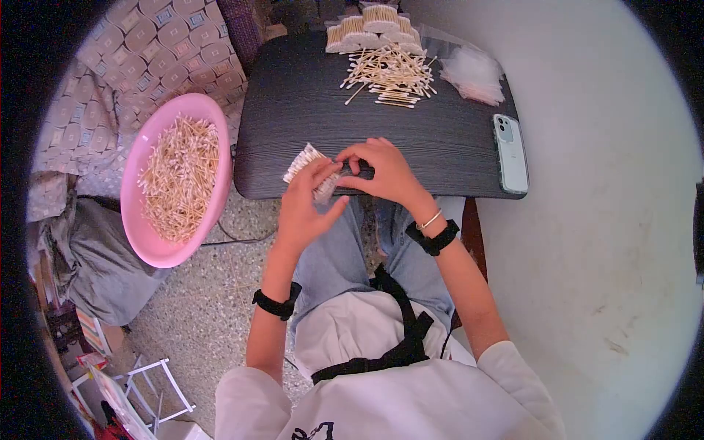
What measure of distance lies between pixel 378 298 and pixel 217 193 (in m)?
0.34

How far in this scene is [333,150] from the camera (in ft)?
1.11

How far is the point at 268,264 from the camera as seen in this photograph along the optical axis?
0.30 metres

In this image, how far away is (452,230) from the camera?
32.8 centimetres

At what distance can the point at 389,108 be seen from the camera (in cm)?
35.2

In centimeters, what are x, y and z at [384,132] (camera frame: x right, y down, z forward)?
(2.6, -16.9, 35.1)

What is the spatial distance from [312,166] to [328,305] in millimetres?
256

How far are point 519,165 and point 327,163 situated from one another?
37.2 cm

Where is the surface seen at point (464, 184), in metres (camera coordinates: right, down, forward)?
(0.167, -0.084, 0.361)

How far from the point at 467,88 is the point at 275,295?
1.696ft

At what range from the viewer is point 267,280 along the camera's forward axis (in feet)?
0.99

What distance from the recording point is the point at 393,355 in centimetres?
33.7

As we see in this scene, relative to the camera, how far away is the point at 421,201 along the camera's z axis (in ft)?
1.06

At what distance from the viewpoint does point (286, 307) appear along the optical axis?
1.059ft

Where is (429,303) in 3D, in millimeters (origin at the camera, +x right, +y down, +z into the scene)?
(121, 140, 423)

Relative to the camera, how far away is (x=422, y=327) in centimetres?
38.0

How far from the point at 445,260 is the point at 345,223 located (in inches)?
7.56
